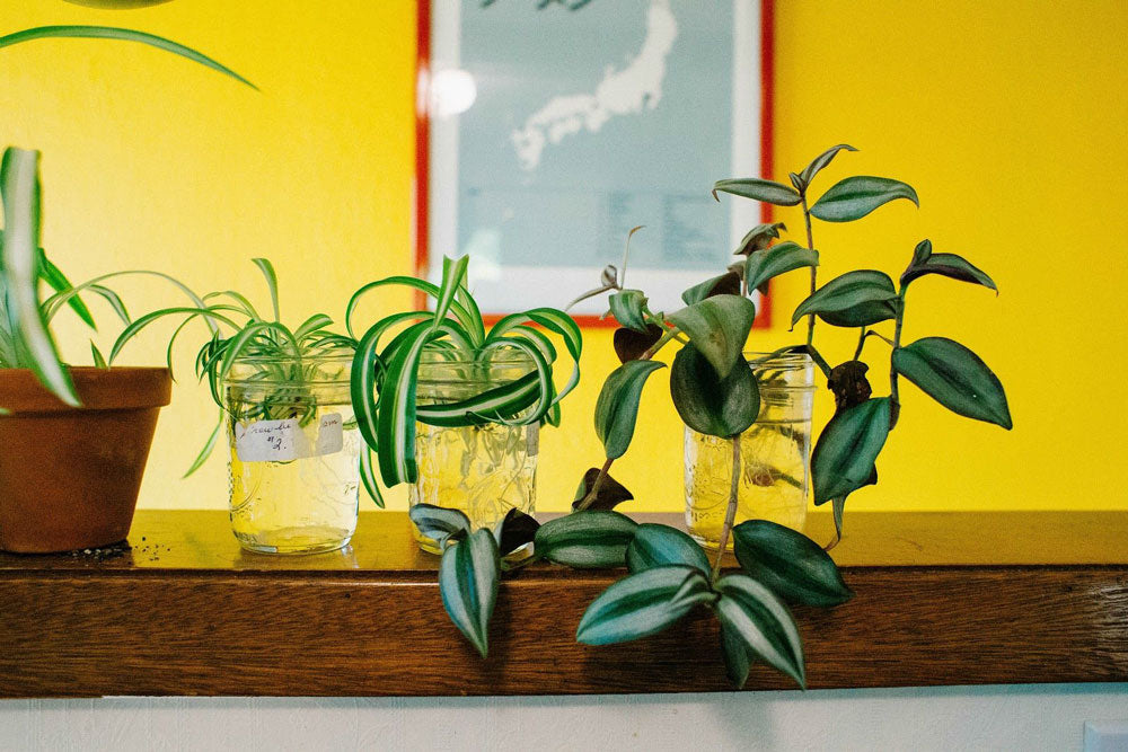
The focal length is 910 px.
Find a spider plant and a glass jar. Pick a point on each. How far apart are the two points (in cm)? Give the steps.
Spider plant: pixel (460, 344), depth ~ 61.5 cm
Glass jar: pixel (476, 449), depth ~ 62.3 cm
Offset across the image ~ 7.2 cm
Depth offset = 62.3 - 61.5 = 0.8 cm
Total distance = sqrt(offset across the image**2 + depth offset**2) = sqrt(7.2**2 + 0.8**2) = 7.2 cm
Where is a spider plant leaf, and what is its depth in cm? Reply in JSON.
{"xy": [401, 409], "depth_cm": 53.9}
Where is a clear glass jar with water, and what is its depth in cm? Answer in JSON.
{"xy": [757, 452], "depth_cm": 62.9}
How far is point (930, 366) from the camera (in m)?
0.52
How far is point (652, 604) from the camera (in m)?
0.50
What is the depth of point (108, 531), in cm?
63.1
